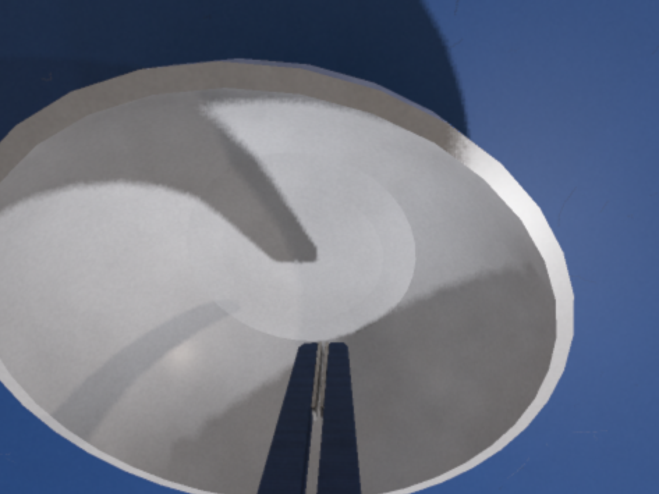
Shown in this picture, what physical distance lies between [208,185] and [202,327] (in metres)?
0.04

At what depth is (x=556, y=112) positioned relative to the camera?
9.7 centimetres

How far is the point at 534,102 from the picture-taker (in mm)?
96

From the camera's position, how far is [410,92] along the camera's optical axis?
97 mm

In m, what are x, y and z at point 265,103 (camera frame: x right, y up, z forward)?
(-0.011, 0.026, 0.083)

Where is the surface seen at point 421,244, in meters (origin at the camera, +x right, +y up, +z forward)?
(0.024, 0.001, 0.111)

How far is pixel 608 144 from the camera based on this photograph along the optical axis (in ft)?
0.33

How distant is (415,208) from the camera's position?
4.10 inches

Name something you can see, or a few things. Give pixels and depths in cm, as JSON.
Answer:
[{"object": "bowl", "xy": [251, 256], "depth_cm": 12.0}]

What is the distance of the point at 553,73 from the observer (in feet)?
0.30

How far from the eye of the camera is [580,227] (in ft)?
0.37

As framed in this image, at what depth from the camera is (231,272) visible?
0.404ft
